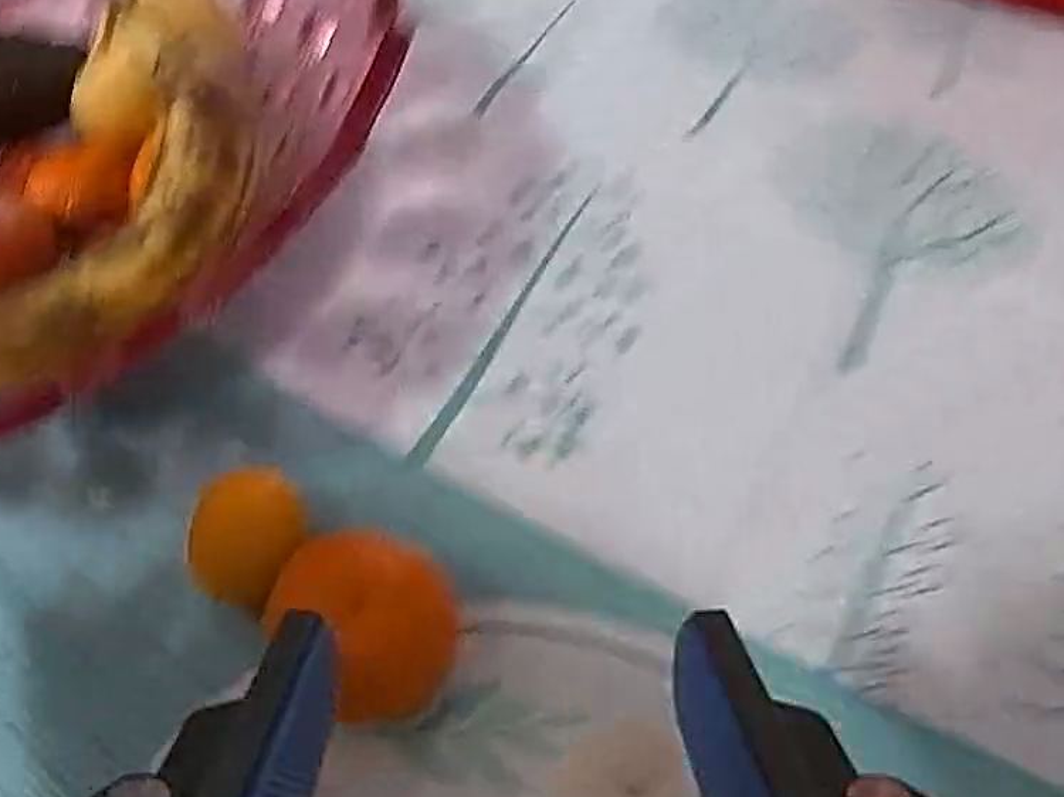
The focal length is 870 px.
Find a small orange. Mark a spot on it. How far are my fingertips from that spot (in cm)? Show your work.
Where the fingertips would meet: pixel (512, 644), depth ≈ 12.9 cm
Small orange: pixel (378, 590), depth ≈ 19.1 cm
Ahead = object depth − fingertip depth = 19.1 − 12.9 = 6.2 cm
Right of the fingertips ≈ -3.0 cm
Down from the fingertips ≈ 0.5 cm
Straight-line distance = √(ahead² + right² + down²) = √(6.2² + (-3.0)² + 0.5²) = 6.9 cm
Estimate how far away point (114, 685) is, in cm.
21.8
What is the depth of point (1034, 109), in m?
0.30
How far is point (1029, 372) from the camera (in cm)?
24.0
